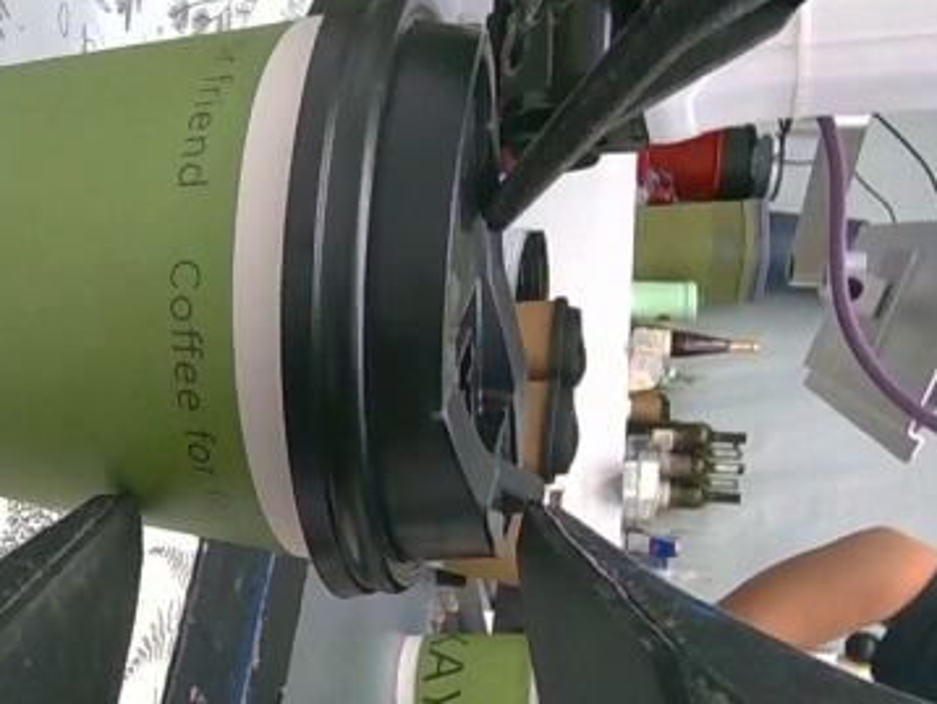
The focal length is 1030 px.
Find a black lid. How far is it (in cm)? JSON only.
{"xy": [399, 323], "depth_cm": 12.2}
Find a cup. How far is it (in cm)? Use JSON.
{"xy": [56, 283], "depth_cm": 13.4}
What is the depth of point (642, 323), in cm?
279.5
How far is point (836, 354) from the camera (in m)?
1.041
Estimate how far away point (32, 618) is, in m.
0.100
